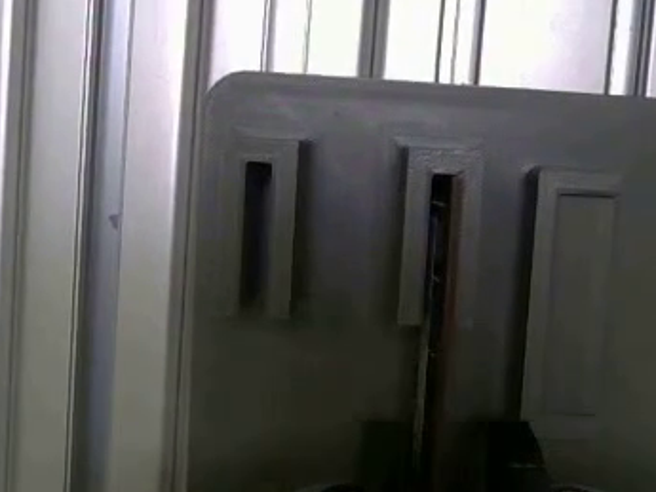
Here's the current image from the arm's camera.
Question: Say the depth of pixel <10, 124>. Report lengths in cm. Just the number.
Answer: 17.5

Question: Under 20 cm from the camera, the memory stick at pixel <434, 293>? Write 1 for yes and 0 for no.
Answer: 1

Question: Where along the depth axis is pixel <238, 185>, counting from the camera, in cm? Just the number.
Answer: 14.7

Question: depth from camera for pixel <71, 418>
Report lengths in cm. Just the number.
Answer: 18.1

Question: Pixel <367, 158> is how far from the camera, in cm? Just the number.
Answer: 16.1

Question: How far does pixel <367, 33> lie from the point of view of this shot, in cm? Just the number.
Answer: 16.8

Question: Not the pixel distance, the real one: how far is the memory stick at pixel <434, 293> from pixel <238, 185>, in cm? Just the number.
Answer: 4.5

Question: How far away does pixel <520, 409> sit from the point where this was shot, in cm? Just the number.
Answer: 16.2

